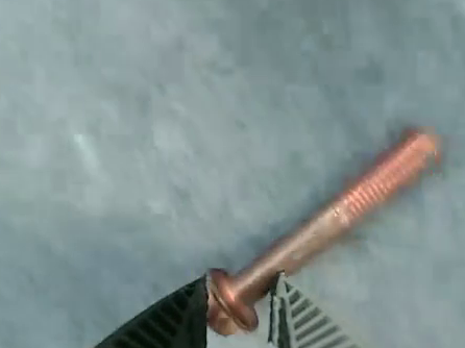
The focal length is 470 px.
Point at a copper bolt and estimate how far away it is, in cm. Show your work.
Pixel: (397, 168)
Edges: (208, 321), (416, 130)
Span in pixels = sqrt((416 - 208)**2 + (321 - 130)**2) = 282 px
True span ~ 7.3 cm
Depth = focal length * true span / span in pixels = 470 * 7.3 / 282 = 12.2 cm
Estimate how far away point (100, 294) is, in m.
0.141
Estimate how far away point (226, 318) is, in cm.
12.7
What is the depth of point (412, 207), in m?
0.125
